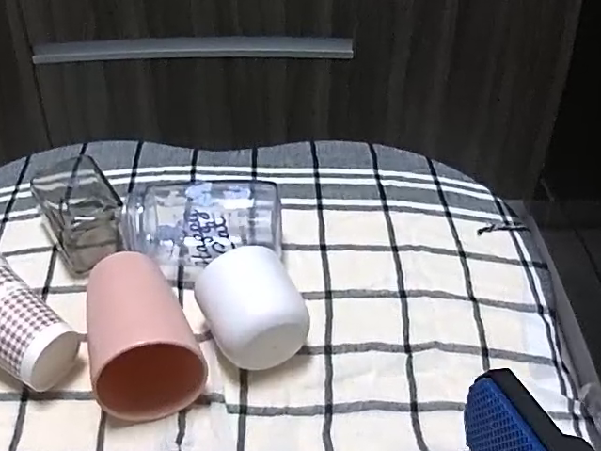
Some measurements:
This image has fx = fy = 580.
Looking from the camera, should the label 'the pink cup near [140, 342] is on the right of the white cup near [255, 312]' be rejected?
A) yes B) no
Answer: A
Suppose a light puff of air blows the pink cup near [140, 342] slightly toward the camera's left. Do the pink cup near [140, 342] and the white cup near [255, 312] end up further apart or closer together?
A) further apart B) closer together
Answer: A
